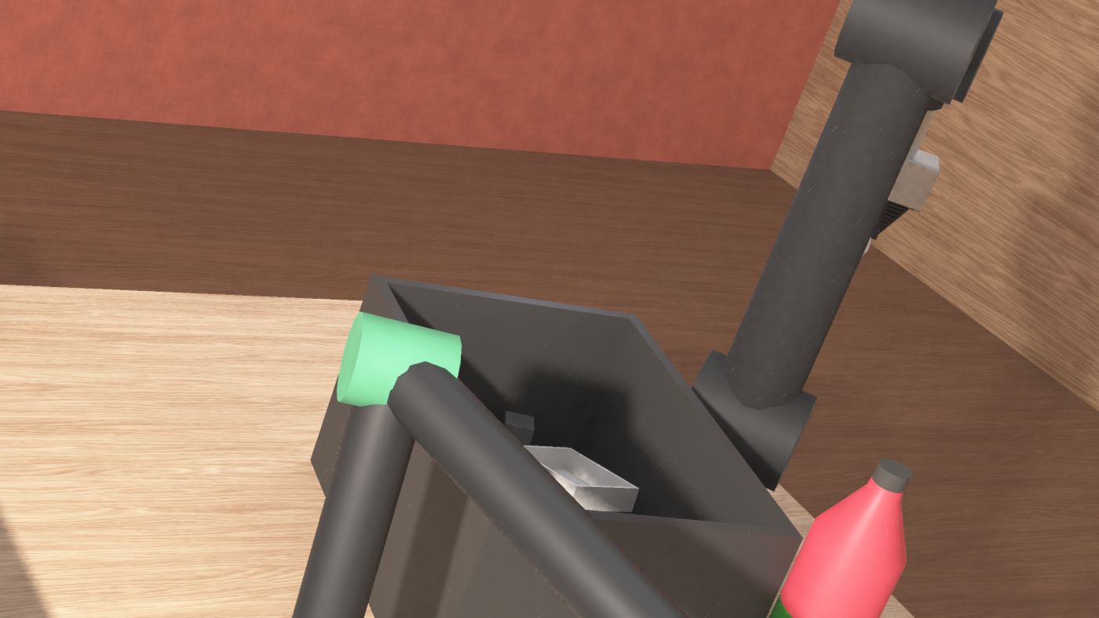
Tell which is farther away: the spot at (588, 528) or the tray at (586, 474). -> tray at (586, 474)
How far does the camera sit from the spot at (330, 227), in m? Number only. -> 4.00
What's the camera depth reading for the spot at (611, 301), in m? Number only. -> 4.15
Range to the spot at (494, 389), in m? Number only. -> 1.91
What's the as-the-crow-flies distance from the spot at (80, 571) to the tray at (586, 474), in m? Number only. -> 0.52
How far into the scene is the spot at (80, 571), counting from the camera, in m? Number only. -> 1.60
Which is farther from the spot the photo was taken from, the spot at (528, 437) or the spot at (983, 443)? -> spot at (983, 443)
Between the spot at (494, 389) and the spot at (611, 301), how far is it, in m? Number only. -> 2.25
